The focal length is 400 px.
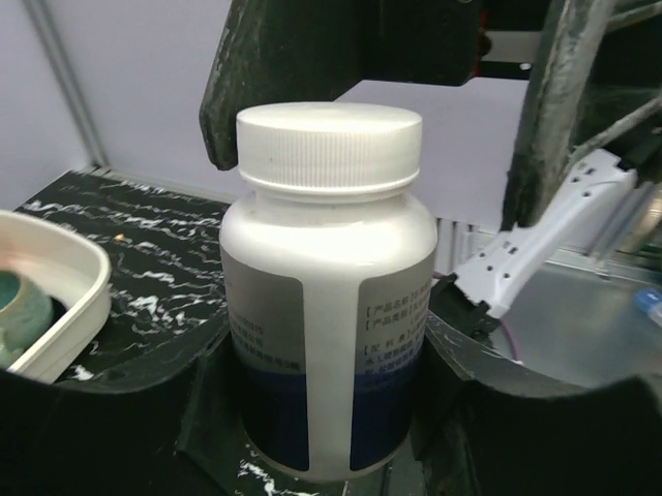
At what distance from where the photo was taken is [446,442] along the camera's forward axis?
0.287 ft

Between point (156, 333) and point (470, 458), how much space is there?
56.2cm

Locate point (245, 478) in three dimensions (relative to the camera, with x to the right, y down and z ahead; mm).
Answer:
(-94, 247, 434)

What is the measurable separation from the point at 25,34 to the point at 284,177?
0.87 metres

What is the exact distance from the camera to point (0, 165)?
2.276 ft

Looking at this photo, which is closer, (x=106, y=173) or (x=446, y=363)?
(x=446, y=363)

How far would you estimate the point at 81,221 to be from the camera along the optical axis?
718 mm

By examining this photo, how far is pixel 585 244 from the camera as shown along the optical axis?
0.71 m

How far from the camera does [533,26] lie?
0.407 feet

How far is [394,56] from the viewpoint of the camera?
14.5cm

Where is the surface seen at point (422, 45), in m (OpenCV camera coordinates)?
(0.031, -0.071, 0.139)

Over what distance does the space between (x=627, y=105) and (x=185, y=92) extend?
75.1 cm

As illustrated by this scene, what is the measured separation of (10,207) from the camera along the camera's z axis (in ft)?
2.39

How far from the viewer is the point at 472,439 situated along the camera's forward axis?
0.07 meters

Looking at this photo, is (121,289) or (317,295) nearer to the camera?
(317,295)

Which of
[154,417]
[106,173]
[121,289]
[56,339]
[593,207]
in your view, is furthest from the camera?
[106,173]

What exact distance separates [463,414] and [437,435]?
0.02 meters
